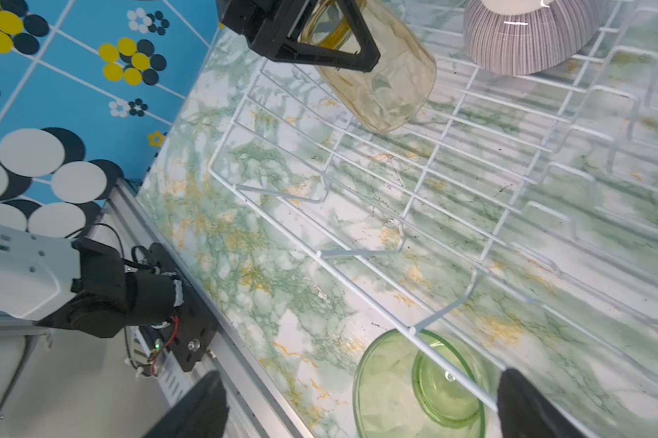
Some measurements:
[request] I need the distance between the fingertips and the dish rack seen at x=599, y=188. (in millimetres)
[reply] 255
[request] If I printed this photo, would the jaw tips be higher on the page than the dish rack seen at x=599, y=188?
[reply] no
